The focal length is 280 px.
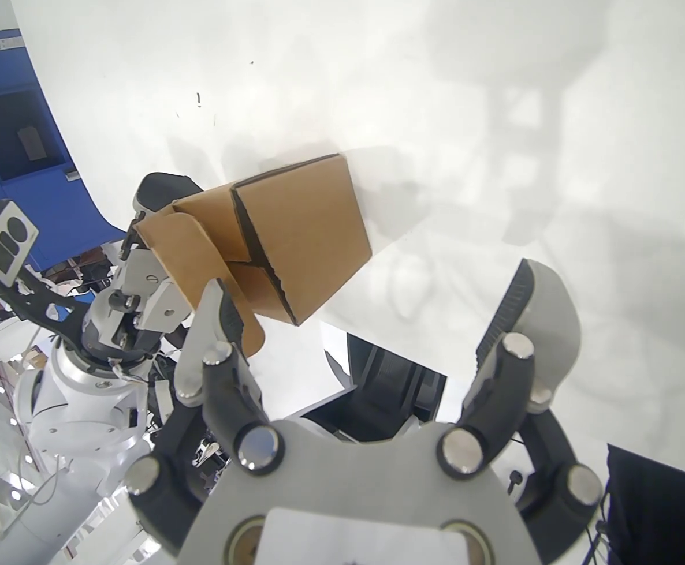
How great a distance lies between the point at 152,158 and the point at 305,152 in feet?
0.81

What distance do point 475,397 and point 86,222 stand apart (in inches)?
55.16

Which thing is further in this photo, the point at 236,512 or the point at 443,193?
the point at 443,193

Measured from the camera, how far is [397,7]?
0.11 m

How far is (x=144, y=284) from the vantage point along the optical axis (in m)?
0.21

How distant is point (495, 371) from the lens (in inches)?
2.73

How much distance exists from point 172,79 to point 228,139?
80mm

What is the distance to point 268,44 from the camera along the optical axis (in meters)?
0.16

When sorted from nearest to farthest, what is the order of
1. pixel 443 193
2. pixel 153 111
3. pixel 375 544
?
pixel 375 544 → pixel 443 193 → pixel 153 111

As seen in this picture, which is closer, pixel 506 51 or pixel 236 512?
pixel 236 512

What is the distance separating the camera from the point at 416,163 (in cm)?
15.0

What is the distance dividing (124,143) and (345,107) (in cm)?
34.7

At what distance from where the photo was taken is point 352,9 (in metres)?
0.12

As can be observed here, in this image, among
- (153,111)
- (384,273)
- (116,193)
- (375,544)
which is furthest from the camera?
(116,193)

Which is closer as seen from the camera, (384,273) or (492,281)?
(492,281)

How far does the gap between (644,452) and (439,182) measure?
0.23 metres

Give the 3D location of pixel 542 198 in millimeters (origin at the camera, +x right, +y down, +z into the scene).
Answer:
(99, -41, 126)

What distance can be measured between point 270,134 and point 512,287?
0.19m

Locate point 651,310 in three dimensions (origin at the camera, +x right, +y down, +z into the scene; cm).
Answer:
(15.5, 1.5, 12.4)

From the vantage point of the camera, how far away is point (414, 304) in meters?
0.21

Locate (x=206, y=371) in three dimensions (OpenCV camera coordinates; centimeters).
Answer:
(-3.9, 2.6, 8.2)

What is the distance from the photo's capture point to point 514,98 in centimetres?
11.0

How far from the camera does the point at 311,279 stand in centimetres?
15.7
